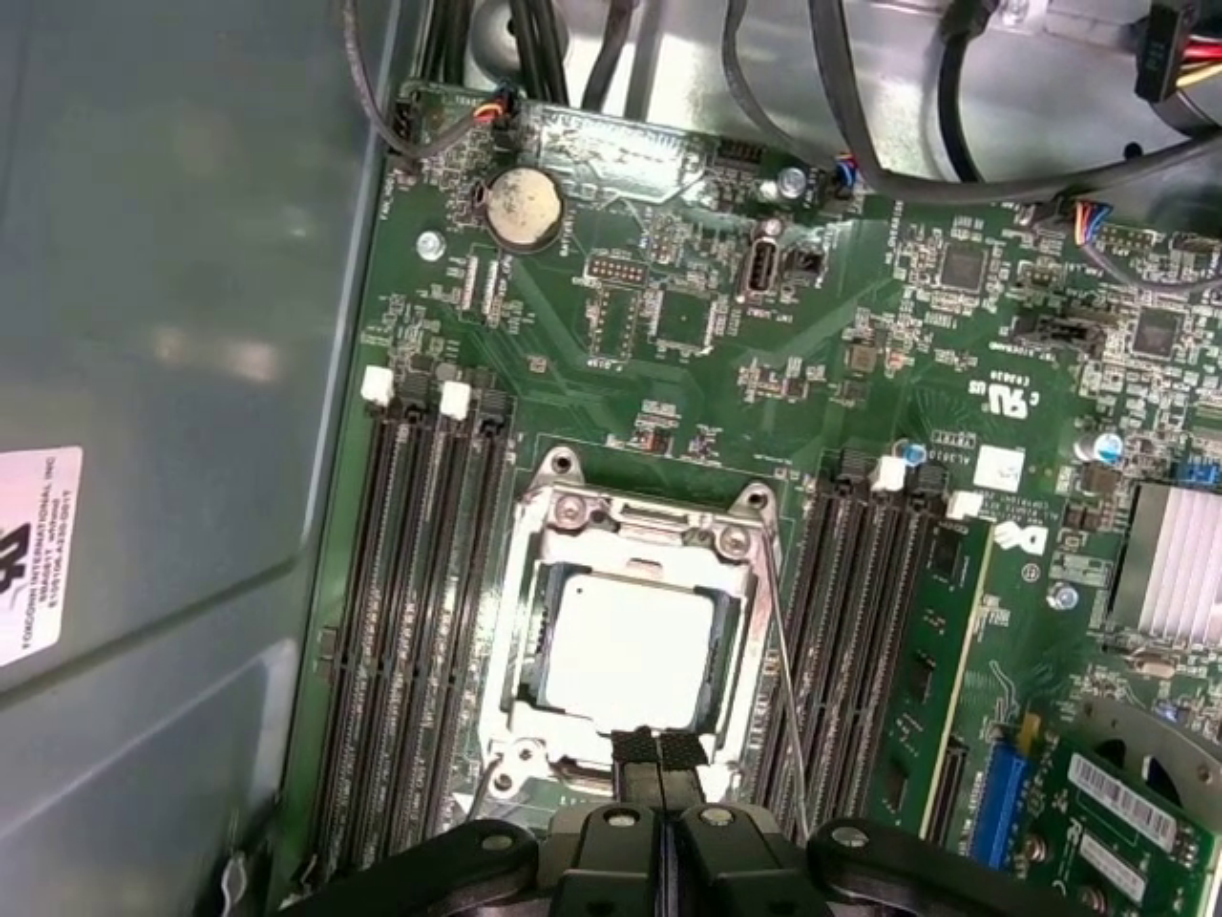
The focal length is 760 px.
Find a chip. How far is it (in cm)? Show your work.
Position in the image: (965, 258)
Opposite edges: (959, 288), (968, 243)
Apparent span = √((968 − 959)² + (288 − 243)²) = 46 px
Physical span ≈ 1.3 cm
Distance from the camera = focal length × physical span / apparent span = 760 × 1.3 / 46 = 21.5 cm
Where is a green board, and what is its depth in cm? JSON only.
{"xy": [690, 390], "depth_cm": 21.1}
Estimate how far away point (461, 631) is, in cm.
21.3
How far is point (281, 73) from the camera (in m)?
0.148
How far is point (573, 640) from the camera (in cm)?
20.7
